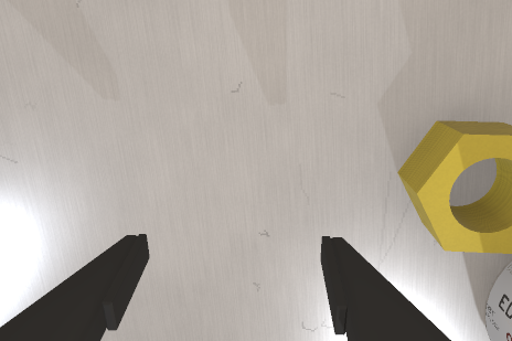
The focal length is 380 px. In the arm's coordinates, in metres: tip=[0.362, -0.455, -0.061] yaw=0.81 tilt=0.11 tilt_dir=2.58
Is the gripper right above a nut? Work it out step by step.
Nut: pixel (508, 198)
Going straight down, the gripper lands at: (243, 200)
Offset right in the image ~ 0.089 m
Offset up in the image ~ 0.006 m
Image right, in the arm's axes = (cos(yaw), sin(yaw)) = (cos(0.81), sin(0.81)) = (0.689, 0.724)
Image up, in the arm's axes = (-sin(yaw), cos(yaw)) = (-0.724, 0.689)
Move = offset right * image right + offset up * image up = 0.089 * (0.689, 0.724) + 0.006 * (-0.724, 0.689) = (0.057, 0.069) m
New position = tip + move = (0.362, -0.455) + (0.057, 0.069) = (0.419, -0.386) m
Length of the move = sqrt(0.057**2 + 0.069**2) = 0.089 m
Lined up (within 0.02 m)? 0.089 >= 0.02, so no
